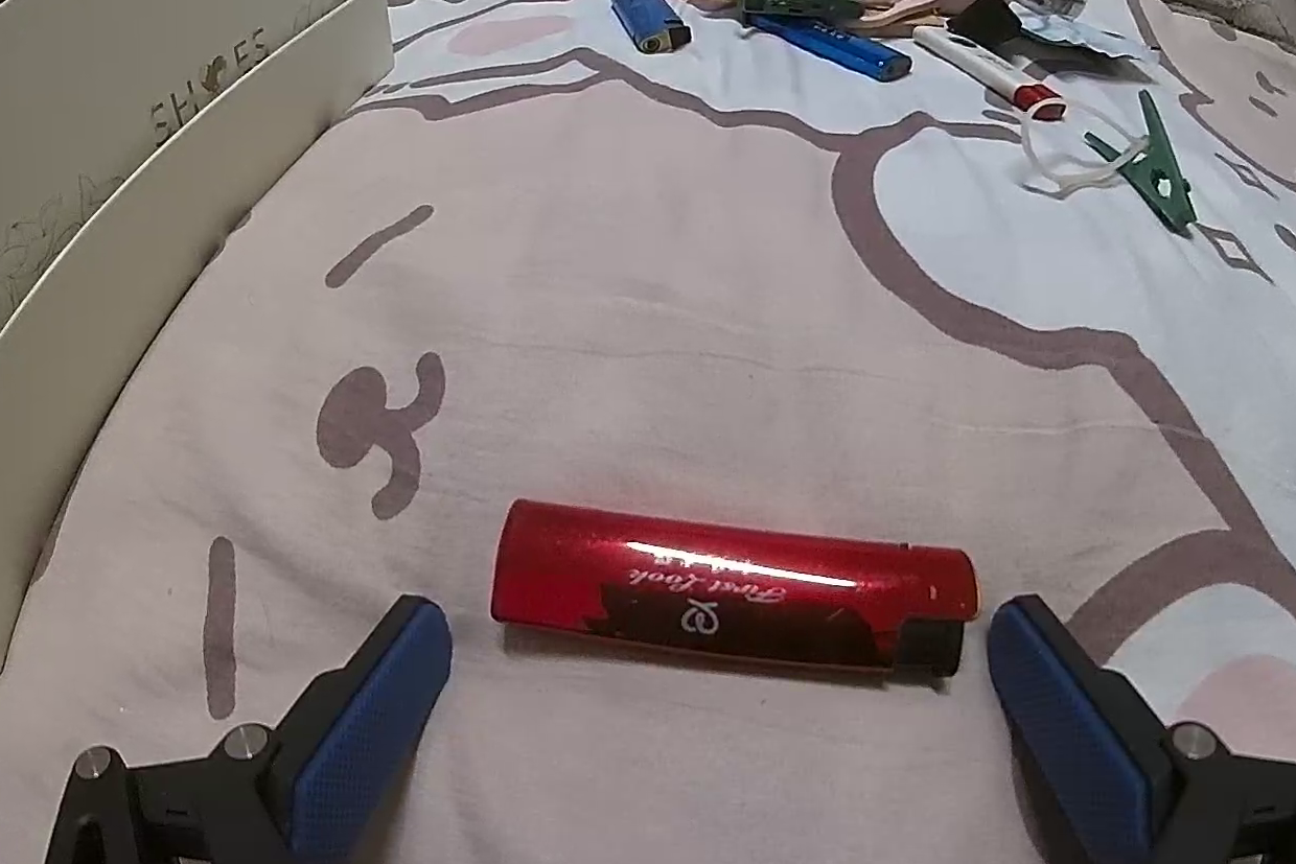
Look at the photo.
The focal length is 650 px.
Answer: to be horizontally centred in the photo, the green clip moves left.
Horizontal move in the image needed to bring the red lighter to the green clip: right.
The green clip is the target; the vertical direction the red lighter needs to travel in the image is up.
toward the green clip, the camera-relative depth direction for the red lighter: farther
